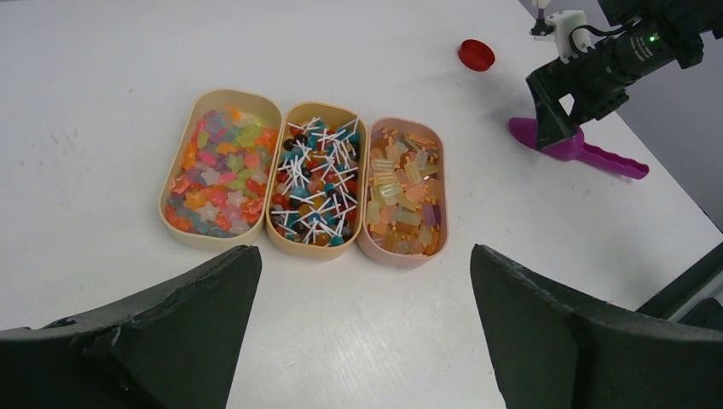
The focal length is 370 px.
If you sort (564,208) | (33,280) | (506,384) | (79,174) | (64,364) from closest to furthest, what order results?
(64,364)
(506,384)
(33,280)
(79,174)
(564,208)

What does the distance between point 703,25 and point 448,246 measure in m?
0.336

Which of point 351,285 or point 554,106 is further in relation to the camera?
point 554,106

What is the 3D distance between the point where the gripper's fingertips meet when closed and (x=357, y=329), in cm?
26.7

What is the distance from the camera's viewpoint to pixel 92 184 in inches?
15.31

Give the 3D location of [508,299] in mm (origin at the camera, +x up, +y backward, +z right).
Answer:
(-27, -109, 42)

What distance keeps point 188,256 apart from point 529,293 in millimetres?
364

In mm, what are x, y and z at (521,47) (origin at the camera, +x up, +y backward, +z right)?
(305, -696, 293)

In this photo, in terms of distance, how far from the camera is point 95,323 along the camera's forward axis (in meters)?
0.070

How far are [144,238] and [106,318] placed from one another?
0.351m

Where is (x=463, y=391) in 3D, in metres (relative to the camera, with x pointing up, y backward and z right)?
(-0.195, -0.390, 0.103)

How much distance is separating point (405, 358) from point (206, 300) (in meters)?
0.329

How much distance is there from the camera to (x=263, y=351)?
1.183 ft

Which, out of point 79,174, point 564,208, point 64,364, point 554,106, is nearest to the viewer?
point 64,364

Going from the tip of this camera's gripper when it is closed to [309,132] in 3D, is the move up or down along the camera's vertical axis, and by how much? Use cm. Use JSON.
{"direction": "up", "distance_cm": 11.2}

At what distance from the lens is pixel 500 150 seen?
563 millimetres

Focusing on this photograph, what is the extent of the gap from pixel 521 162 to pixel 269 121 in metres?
0.373

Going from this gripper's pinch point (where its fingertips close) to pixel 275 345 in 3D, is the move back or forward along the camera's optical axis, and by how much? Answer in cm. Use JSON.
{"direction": "forward", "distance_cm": 21.6}

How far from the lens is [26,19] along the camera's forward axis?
45.7 centimetres

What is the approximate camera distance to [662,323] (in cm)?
7.4

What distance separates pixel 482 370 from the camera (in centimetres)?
40.5

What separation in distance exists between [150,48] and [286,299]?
1.250 feet

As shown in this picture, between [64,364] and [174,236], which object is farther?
[174,236]

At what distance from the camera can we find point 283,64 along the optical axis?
53.0cm

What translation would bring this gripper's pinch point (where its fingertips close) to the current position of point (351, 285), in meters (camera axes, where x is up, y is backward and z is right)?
(-0.067, -0.263, -0.015)

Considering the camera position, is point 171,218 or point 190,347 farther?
point 171,218

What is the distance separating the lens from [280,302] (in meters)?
0.384
